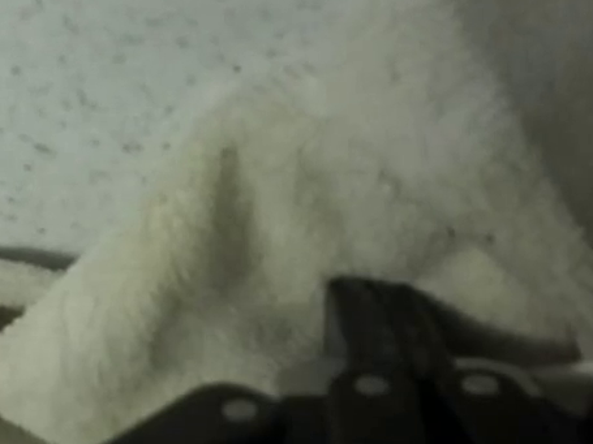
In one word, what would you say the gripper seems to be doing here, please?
Grasping
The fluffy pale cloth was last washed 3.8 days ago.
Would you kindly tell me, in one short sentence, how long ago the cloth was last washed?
The cloth was last washed 3.8 days ago.
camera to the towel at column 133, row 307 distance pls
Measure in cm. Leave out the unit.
16.1
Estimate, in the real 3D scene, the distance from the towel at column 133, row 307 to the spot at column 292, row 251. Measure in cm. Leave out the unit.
2.9
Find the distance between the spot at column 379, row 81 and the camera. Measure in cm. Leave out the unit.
14.3
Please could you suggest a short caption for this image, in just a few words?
Dark gripper at a fluffy, pale cloth
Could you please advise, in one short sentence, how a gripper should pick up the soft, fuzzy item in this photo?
Pinch a raised fold of the fabric firmly and lift it slowly so it doesn't slip.
